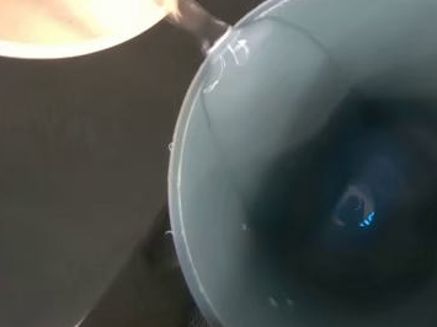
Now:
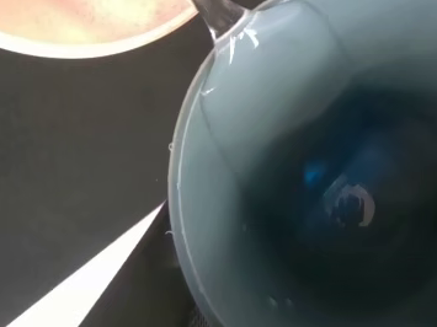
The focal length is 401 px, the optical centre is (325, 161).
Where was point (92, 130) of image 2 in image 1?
[114, 152]
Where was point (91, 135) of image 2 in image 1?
[113, 157]
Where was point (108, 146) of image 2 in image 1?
[131, 167]
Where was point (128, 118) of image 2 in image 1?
[147, 137]
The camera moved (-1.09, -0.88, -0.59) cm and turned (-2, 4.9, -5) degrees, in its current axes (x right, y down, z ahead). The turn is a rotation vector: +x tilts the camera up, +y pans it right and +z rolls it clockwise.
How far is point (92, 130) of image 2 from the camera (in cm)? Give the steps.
In image 1: (114, 152)
Lens distortion: small
Without the rotation = (114, 152) rotated by (2, -4.9, 5) degrees = (70, 116)
Disparity in x = 70 - 92 = -22 px
Pixels from centre = 70 - 325 = -255 px
Depth = (focal length * move right - pixels from centre * move ahead) / disparity = (401 * (-1.09) - (-255) * (-0.59)) / (-22) = (-437.09 - 150.45) / (-22) = -587.54 / (-22) = 26.7 cm
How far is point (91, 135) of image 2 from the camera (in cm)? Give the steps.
In image 1: (113, 157)
Lens distortion: small
Without the rotation = (113, 157) rotated by (2, -4.9, 5) degrees = (68, 121)
Disparity in x = 68 - 91 = -23 px
Pixels from centre = 68 - 325 = -257 px
Depth = (focal length * move right - pixels from centre * move ahead) / disparity = (401 * (-1.09) - (-257) * (-0.59)) / (-23) = (-437.09 - 151.63) / (-23) = -588.72 / (-23) = 25.6 cm
